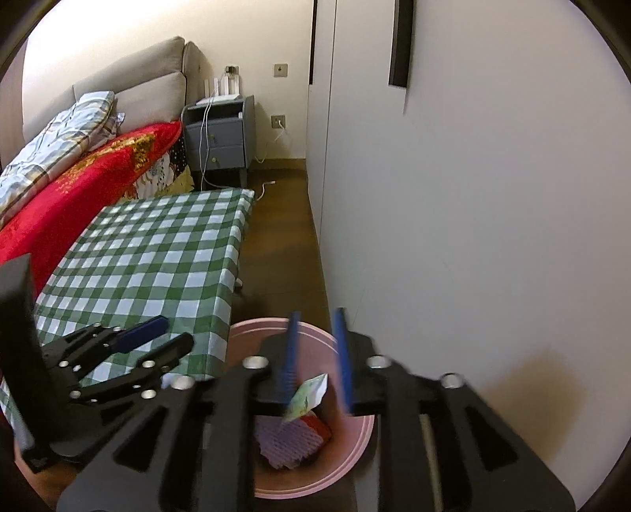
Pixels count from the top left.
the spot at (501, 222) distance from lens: 8.9 cm
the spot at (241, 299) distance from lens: 75.2 cm
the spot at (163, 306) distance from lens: 29.9 cm
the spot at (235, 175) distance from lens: 125.8 cm
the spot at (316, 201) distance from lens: 86.3 cm
